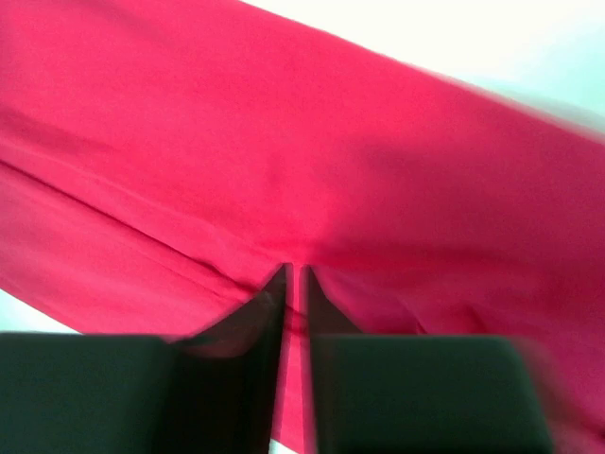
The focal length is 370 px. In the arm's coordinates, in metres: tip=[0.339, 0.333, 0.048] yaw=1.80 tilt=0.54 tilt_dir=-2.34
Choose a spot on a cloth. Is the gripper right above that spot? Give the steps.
Cloth: at (284, 142)
Going straight down, the gripper lands at: (314, 244)
Gap right in the image ~ -0.013 m
Gap up in the image ~ 0.045 m
Image right, in the arm's axes = (cos(yaw), sin(yaw)) = (cos(1.80), sin(1.80)) = (-0.227, 0.974)
Image up, in the arm's axes = (-sin(yaw), cos(yaw)) = (-0.974, -0.227)
Move = gap right * image right + gap up * image up = -0.013 * (-0.227, 0.974) + 0.045 * (-0.974, -0.227) = (-0.041, -0.023) m
Target = tip + move = (0.339, 0.333) + (-0.041, -0.023) = (0.298, 0.310) m
Distance to move = sqrt((-0.041)**2 + (-0.023)**2) = 0.047 m
Lined up (within 0.02 m)? 0.047 >= 0.02, so no
